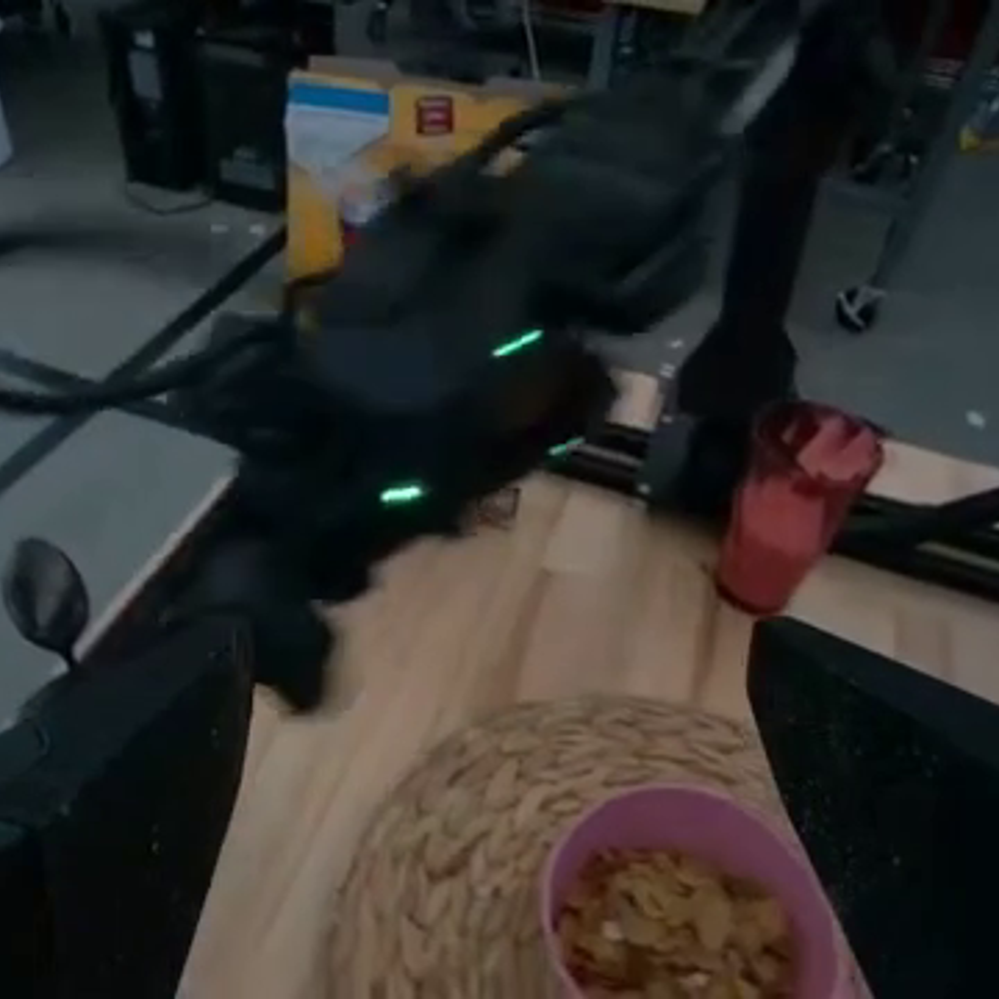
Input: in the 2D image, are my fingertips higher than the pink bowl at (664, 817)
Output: yes
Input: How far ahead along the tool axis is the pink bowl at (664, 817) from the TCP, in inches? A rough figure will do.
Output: 13 inches
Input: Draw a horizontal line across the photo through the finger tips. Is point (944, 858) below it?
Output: yes
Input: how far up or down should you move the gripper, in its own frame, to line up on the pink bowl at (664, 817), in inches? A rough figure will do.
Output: down 11 inches
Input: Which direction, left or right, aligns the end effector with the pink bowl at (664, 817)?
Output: right
